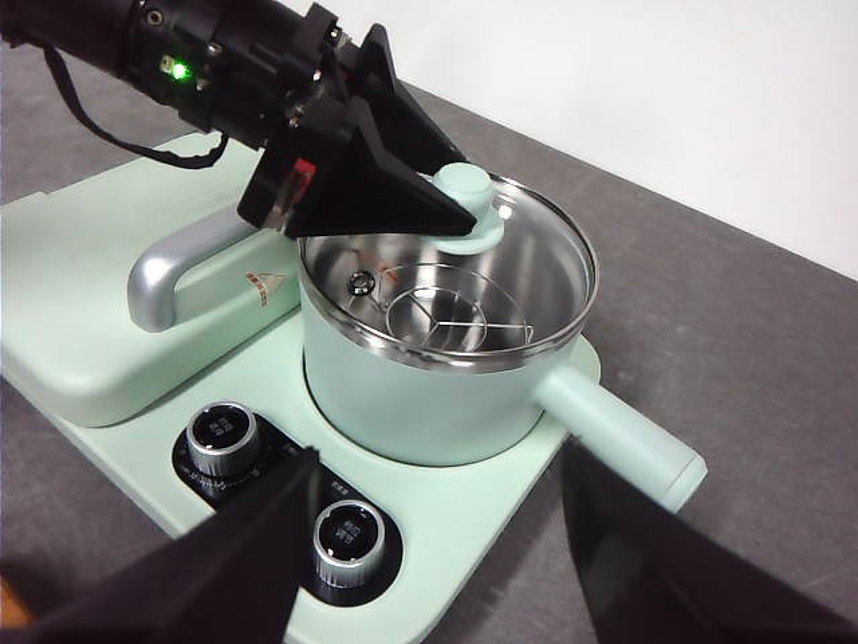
Operator: How far does the small steamer at (429, 388) sit to either side of the jaws (cm)? Digits only. Use signs: + is right.
Robot: -0.5
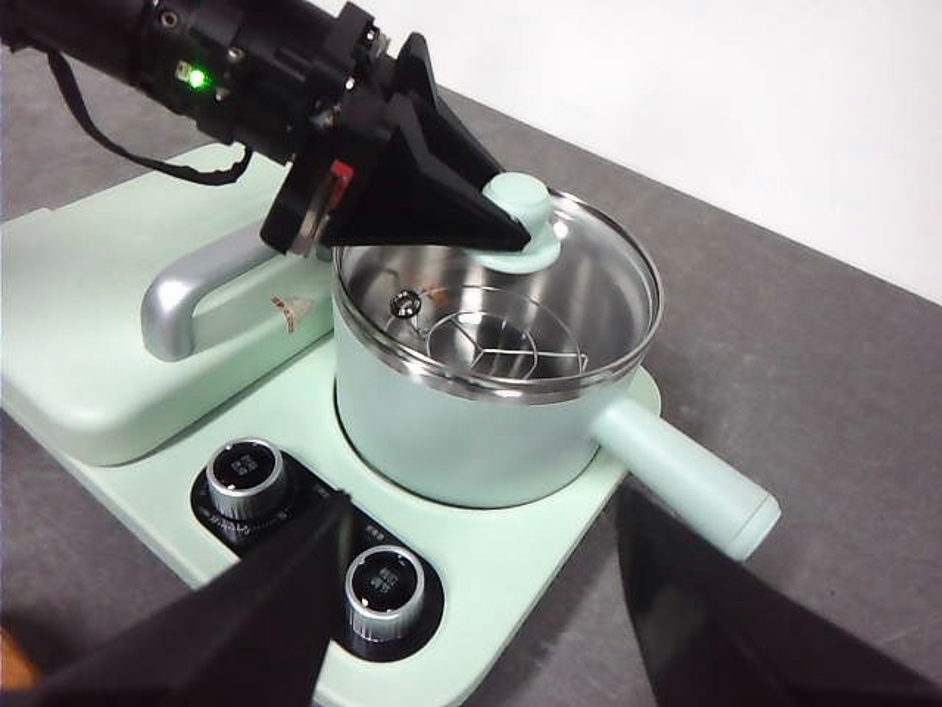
Operator: How far does the appliance at (89, 398) sit to either side of the jaws (cm)? Digits only. Count right as positive.
Robot: -18.0
